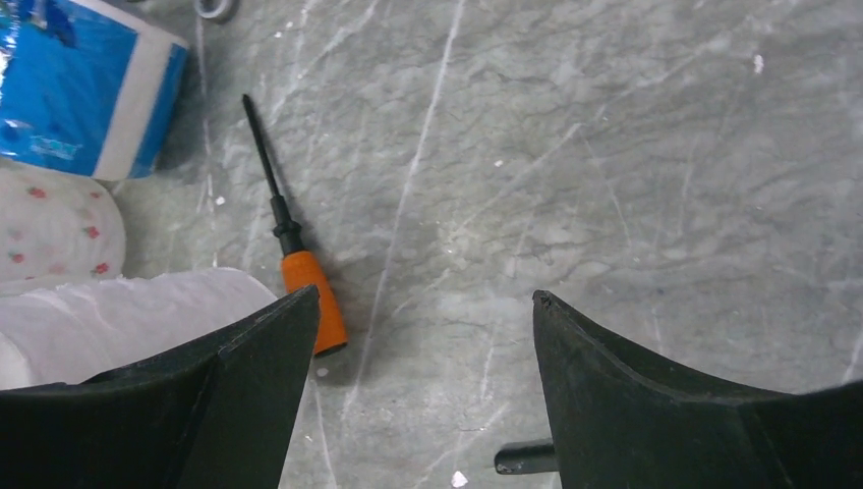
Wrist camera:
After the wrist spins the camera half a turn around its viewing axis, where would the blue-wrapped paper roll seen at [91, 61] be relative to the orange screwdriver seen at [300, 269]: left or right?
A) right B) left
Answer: A
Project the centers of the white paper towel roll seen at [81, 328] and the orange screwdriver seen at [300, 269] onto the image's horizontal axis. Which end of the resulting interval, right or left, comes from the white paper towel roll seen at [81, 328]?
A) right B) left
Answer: B
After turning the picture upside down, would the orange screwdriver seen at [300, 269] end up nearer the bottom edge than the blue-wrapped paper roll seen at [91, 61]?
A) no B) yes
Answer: A
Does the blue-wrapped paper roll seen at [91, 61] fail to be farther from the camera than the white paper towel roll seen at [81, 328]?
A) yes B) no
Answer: B
